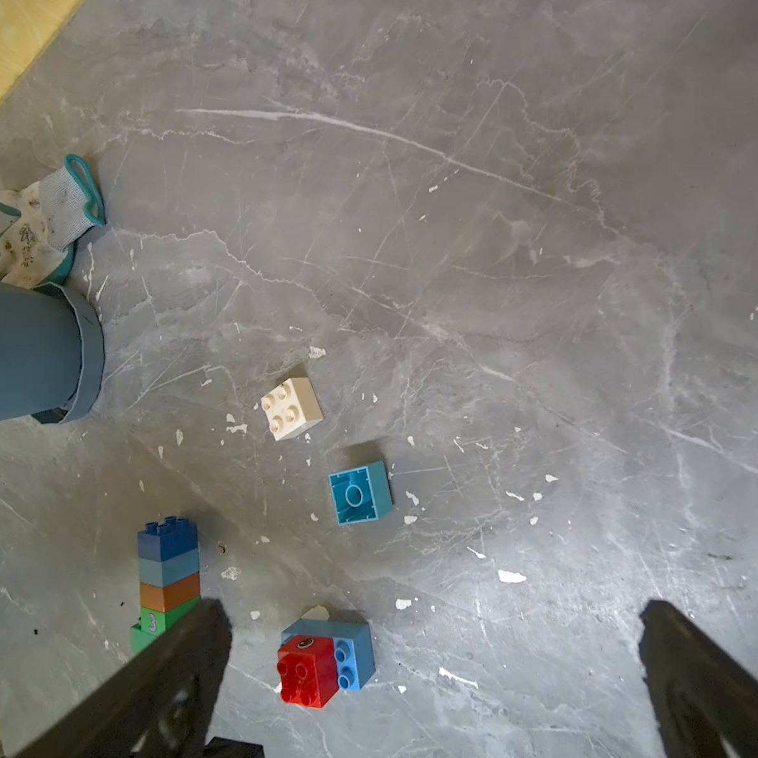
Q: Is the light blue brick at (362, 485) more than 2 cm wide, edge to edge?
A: yes
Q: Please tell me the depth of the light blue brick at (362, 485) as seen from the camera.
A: about 276 mm
